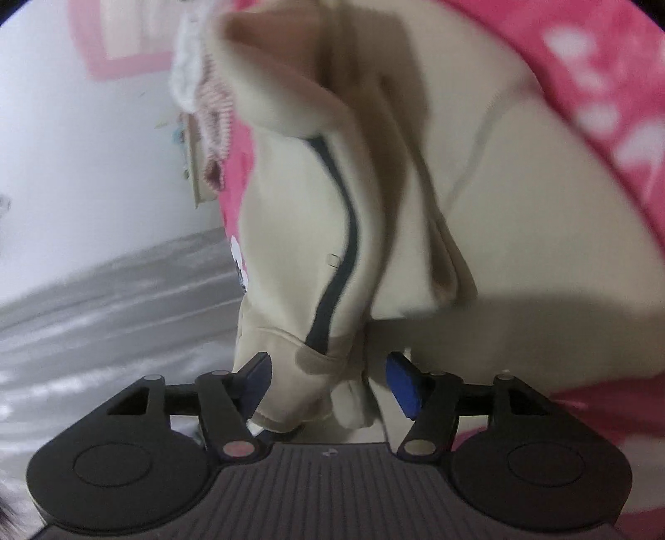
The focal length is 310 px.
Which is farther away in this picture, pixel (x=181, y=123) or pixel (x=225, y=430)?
pixel (x=181, y=123)

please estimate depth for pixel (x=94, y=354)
1.21 meters

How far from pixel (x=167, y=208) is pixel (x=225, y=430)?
1.77 meters

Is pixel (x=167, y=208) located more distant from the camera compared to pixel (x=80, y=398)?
yes

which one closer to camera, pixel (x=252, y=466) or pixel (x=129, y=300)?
pixel (x=252, y=466)

